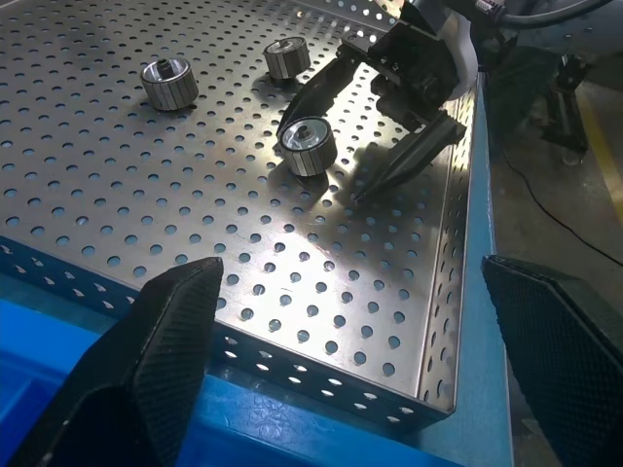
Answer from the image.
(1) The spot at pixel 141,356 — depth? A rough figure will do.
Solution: 6 centimeters
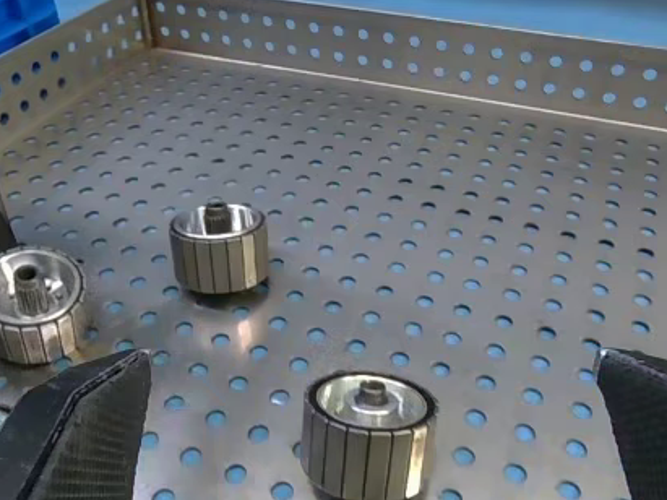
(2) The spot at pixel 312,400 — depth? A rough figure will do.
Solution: 18 centimeters
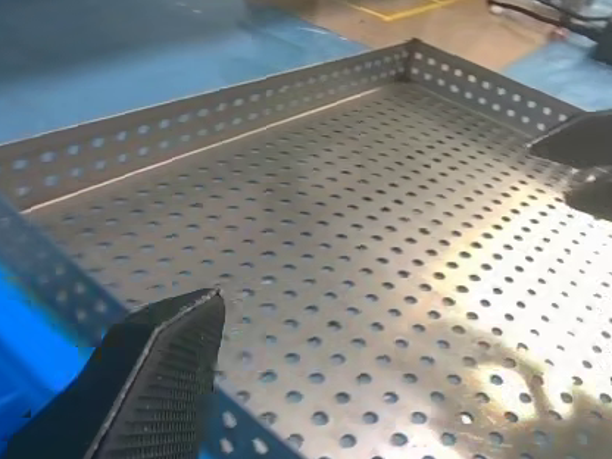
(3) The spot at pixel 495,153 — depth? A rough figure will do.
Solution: 46 centimeters
